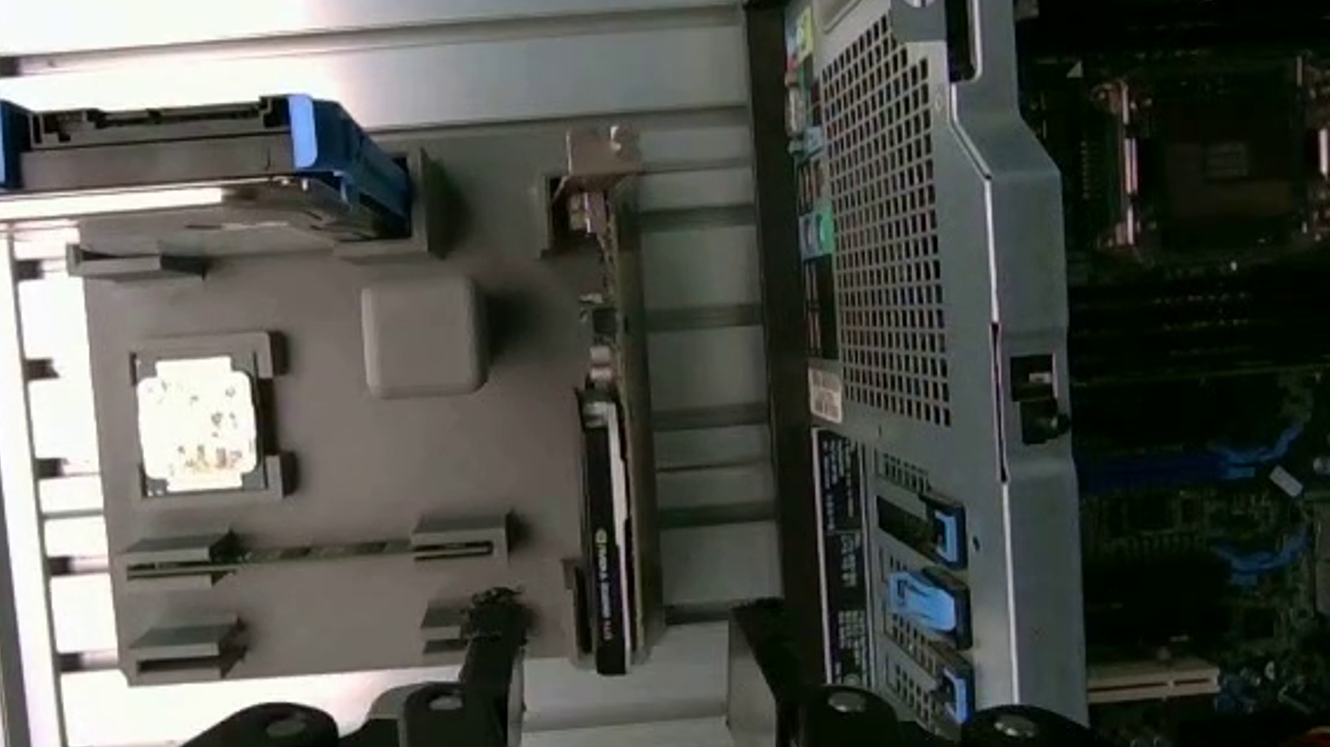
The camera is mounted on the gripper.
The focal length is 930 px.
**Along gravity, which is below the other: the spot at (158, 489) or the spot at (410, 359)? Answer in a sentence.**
The spot at (158, 489) is lower.

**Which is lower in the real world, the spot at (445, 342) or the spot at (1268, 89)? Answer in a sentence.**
It's the spot at (1268, 89).

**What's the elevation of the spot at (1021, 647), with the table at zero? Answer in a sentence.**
It's 15.6 centimetres up.

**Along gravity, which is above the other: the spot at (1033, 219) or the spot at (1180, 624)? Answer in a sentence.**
The spot at (1033, 219) is higher.

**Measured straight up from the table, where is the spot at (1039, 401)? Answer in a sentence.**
It's 15.5 centimetres up.

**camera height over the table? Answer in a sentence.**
The camera is at 36.1 centimetres.

